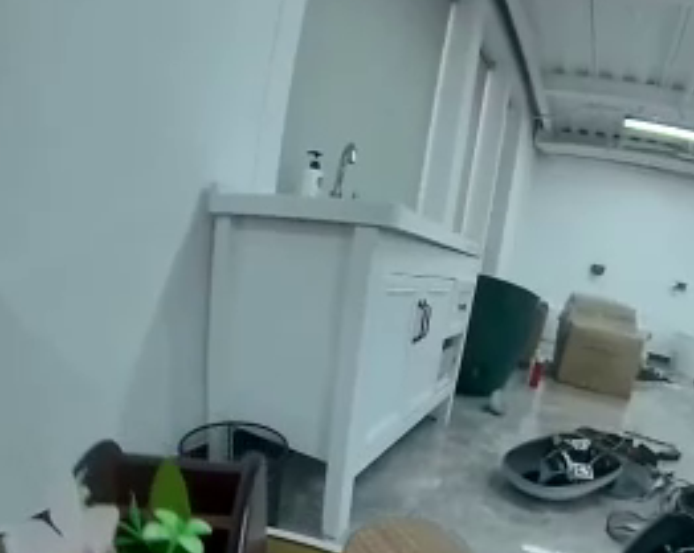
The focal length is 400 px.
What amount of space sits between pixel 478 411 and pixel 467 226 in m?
2.153

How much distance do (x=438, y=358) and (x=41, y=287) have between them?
1181 mm

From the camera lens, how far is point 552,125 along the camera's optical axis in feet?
16.291

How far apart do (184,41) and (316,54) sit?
0.727 meters

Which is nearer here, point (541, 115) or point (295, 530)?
point (295, 530)

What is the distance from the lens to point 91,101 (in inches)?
29.92

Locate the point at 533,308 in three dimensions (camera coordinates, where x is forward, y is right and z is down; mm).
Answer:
(1912, 952, 136)

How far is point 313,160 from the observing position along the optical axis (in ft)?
4.262

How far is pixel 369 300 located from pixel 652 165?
17.559ft

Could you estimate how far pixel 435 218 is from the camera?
269.1cm

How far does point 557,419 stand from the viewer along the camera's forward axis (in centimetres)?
188.9

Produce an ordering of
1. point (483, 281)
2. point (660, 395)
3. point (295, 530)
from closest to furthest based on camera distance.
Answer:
point (295, 530), point (483, 281), point (660, 395)

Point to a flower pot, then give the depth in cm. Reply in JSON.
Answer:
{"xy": [144, 538], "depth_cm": 13.4}

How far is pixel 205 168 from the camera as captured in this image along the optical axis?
103.0cm

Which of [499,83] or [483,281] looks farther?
[499,83]

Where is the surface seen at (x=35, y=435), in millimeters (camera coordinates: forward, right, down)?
(697, -665, 294)

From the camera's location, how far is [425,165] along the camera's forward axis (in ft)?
8.773

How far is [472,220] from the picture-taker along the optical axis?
12.014 feet
